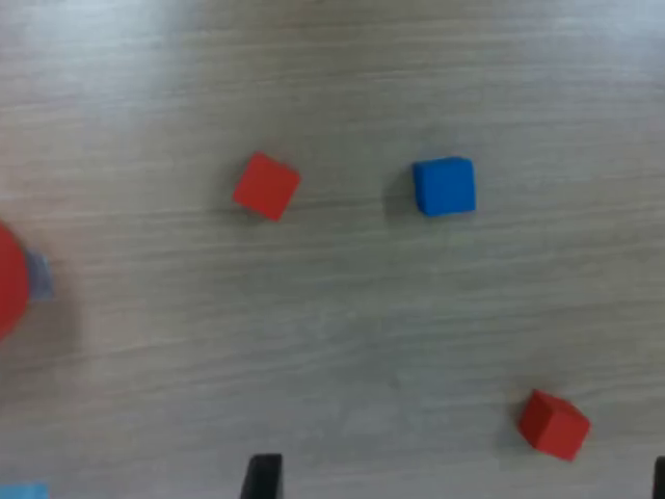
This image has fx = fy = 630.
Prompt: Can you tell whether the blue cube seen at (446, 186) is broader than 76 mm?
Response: no

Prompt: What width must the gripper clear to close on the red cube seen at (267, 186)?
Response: That'd be about 26 mm.

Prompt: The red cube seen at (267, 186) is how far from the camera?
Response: It's roughly 309 mm from the lens.

